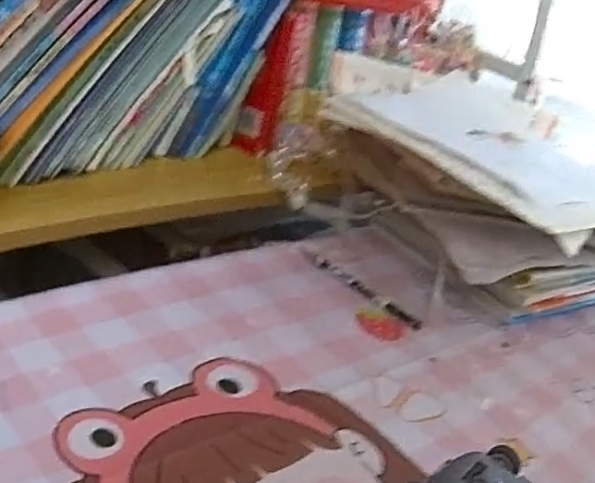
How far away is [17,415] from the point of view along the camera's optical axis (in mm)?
331

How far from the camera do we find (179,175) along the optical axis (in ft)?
1.845

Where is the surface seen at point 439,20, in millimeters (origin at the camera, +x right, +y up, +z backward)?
(168, 259, -760)

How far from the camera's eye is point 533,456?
40.3 cm

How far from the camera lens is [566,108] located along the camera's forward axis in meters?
1.298

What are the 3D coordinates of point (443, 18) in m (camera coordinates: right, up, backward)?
(0.176, 0.266, -0.772)

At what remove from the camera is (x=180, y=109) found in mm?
584

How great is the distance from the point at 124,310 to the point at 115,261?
18.7cm

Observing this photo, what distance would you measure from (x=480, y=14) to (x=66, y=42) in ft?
1.618

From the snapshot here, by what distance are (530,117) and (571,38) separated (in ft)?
2.636

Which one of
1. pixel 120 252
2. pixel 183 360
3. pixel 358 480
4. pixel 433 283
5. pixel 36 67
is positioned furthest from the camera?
pixel 120 252

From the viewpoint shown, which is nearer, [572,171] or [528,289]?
[528,289]

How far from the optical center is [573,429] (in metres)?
0.441

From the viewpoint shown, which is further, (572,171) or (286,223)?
(286,223)

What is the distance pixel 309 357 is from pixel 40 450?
0.610 ft

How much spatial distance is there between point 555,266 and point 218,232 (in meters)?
0.316

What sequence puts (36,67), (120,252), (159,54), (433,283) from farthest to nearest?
(120,252)
(433,283)
(159,54)
(36,67)

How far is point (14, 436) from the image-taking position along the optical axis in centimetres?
31.6

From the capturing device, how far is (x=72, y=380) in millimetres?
365

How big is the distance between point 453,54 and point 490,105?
78 mm

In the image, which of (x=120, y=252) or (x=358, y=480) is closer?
(x=358, y=480)

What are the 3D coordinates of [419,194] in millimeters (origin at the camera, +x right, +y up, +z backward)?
(101, 41, -567)

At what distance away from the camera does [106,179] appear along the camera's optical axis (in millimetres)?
529
